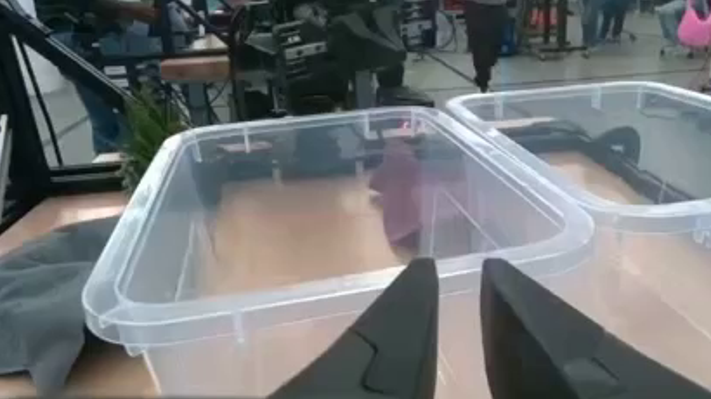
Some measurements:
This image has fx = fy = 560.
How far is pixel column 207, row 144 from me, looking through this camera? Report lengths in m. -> 0.399 m
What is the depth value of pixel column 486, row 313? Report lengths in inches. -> 3.8 in
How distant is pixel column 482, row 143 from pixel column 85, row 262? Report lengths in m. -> 0.300 m
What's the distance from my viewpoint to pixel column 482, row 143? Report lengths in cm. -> 31.3 cm
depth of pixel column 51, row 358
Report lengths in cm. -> 38.3 cm
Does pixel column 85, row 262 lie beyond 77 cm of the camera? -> no
